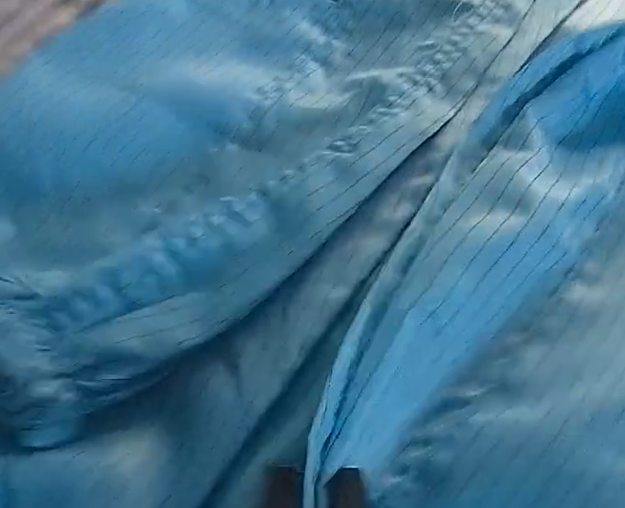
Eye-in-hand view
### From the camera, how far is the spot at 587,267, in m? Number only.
0.149

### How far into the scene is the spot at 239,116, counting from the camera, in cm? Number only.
17.5

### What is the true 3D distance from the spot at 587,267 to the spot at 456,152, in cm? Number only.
5.1

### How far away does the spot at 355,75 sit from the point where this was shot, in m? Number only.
0.183

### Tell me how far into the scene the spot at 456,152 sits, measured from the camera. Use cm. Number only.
16.3

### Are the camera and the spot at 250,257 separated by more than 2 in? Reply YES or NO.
YES.

